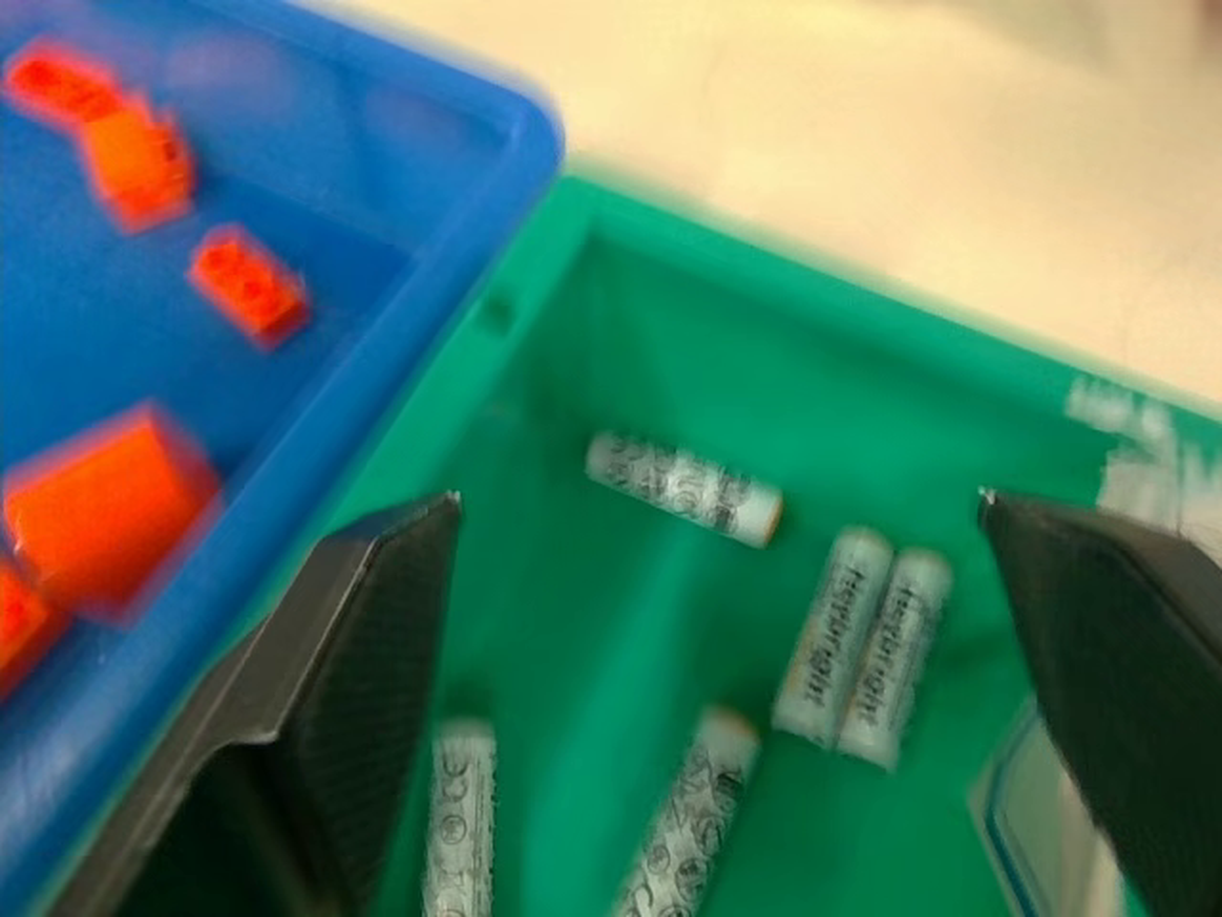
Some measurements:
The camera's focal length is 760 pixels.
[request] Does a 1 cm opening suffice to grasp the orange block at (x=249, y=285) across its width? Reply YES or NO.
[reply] NO
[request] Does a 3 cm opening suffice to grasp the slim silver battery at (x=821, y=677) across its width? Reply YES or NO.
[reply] YES
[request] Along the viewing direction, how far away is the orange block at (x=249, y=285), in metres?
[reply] 0.199
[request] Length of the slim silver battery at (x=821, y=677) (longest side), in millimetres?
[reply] 51
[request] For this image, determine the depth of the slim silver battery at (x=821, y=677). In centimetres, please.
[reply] 16.8
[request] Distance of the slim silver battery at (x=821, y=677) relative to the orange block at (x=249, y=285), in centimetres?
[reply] 17.4
